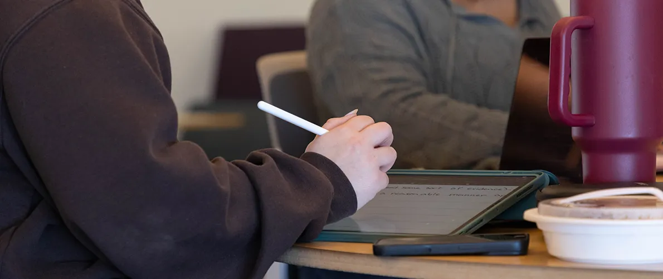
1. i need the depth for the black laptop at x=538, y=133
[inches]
approx. 61.3 inches
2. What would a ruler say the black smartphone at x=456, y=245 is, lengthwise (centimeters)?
approx. 14.3 centimeters
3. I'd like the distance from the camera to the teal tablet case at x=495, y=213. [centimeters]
approx. 123.6 centimeters
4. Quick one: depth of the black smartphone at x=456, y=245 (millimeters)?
approx. 1111 millimeters
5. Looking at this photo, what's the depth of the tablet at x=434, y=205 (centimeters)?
approx. 127.7 centimeters
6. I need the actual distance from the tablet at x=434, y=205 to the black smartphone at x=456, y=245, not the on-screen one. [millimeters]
approx. 169 millimeters
